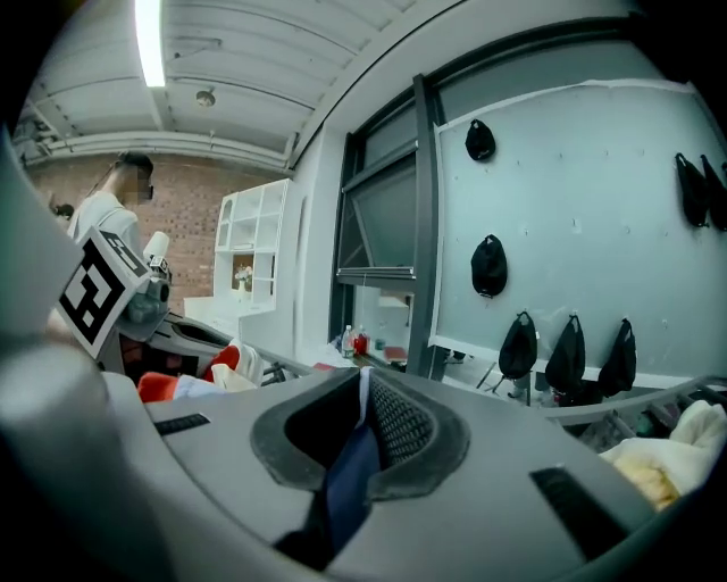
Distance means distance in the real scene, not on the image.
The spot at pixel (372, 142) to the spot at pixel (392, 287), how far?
Approx. 1.52m.
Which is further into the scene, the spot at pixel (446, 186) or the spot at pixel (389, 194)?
The spot at pixel (389, 194).
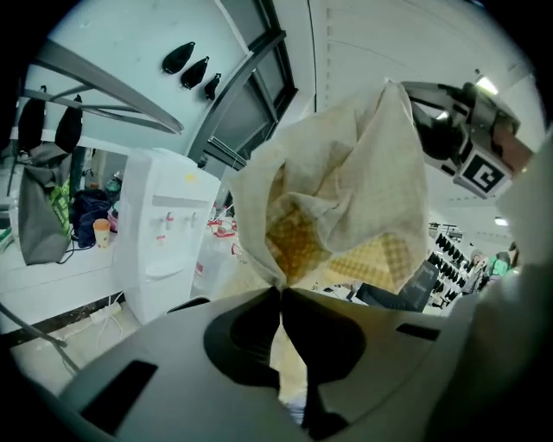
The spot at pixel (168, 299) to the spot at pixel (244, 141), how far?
Approx. 1.78m.
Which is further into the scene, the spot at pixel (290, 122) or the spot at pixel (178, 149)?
The spot at pixel (290, 122).
